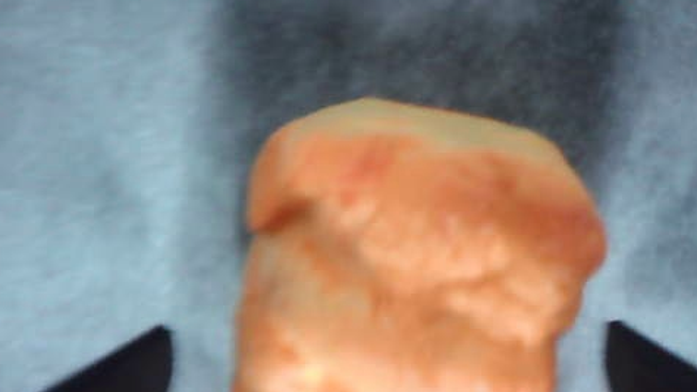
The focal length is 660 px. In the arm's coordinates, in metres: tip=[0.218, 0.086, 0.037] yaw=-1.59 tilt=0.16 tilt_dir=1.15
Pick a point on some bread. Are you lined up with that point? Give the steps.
Bread: at (413, 335)
Where the gripper would land: (392, 344)
Error right in the picture ≈ 0.006 m
Error up in the picture ≈ 0.019 m
Picture right, in the arm's axes = (cos(yaw), sin(yaw)) = (cos(-1.59), sin(-1.59)) = (-0.019, -1.000)
Picture up, in the arm's axes = (-sin(yaw), cos(yaw)) = (1.000, -0.019)
Move = error right * picture right + error up * picture up = 0.006 * (-0.019, -1.000) + 0.019 * (1.000, -0.019) = (0.019, -0.006) m
Goal = tip + move = (0.218, 0.086) + (0.019, -0.006) = (0.237, 0.080) m
Distance to move = sqrt(0.019^2 + (-0.006)^2) = 0.01992 m
Lined up (within 0.02 m)? 0.01992 < 0.02, so yes
